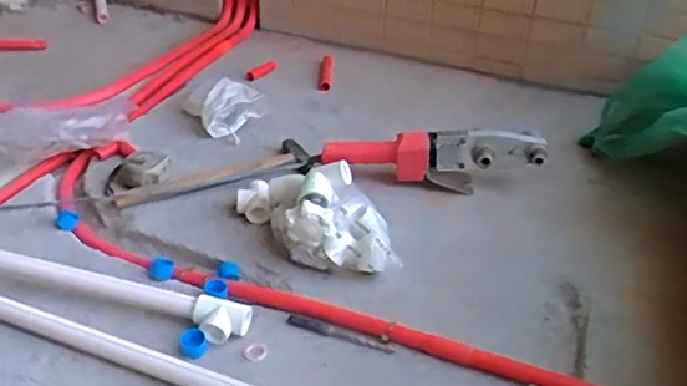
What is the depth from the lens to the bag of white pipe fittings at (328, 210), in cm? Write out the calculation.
Opposite edges: (237, 212), (380, 213)
True size across the view ≈ 19.5 cm
Apparent size = √((380 - 237)² + (213 - 212)²) = 143 px
Focal length ≈ 700 px
Distance = focal length × true size / apparent size = 700 × 19.5 / 143 = 95.5 cm
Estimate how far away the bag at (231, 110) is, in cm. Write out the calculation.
Opposite edges: (243, 83), (215, 138)
True size across the view ≈ 10.9 cm
Apparent size = √((243 - 215)² + (138 - 83)²) = 62 px
Distance = focal length × true size / apparent size = 700 × 10.9 / 62 = 123.1 cm
